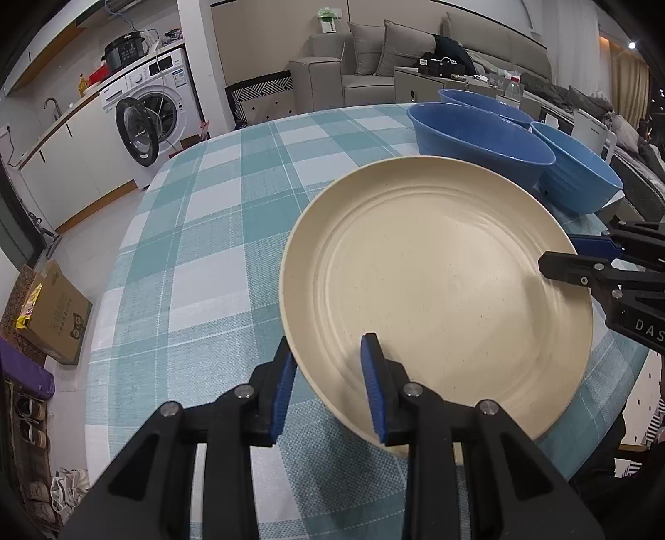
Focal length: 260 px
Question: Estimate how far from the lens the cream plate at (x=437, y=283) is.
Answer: Roughly 15.1 centimeters.

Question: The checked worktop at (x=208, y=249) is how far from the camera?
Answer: Depth: 23.1 centimeters.

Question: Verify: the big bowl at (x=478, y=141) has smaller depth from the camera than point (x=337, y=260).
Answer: no

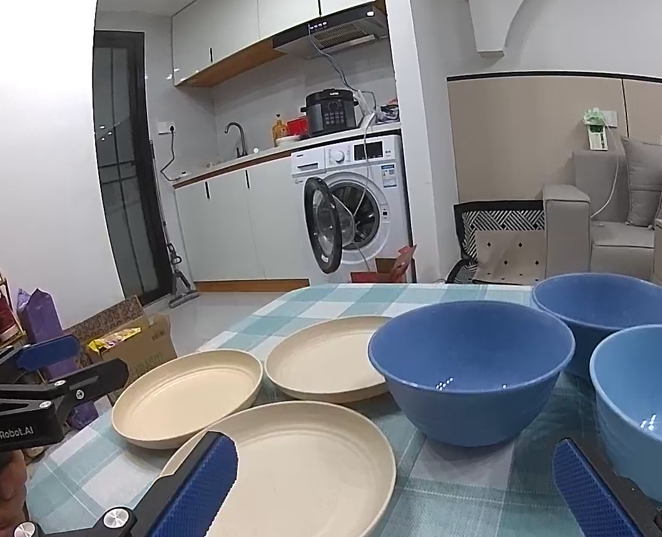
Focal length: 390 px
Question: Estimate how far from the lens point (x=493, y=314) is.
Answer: Roughly 34.3 centimeters.

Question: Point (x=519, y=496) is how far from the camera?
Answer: Depth: 20.8 centimeters.

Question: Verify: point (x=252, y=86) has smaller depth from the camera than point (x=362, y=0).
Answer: no

